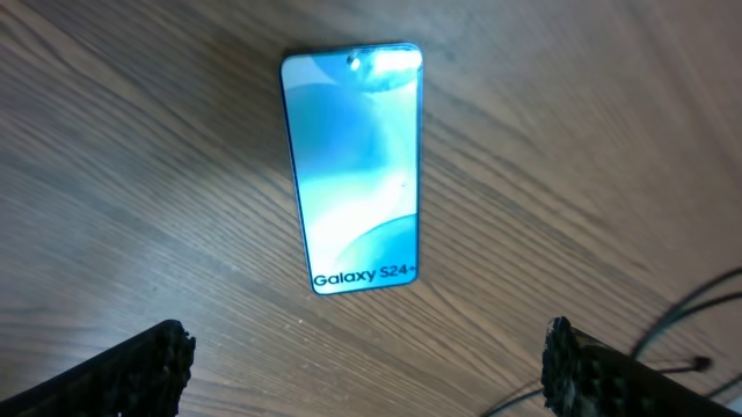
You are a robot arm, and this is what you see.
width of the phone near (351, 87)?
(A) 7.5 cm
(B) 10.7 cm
A

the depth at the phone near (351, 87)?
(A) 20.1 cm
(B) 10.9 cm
A

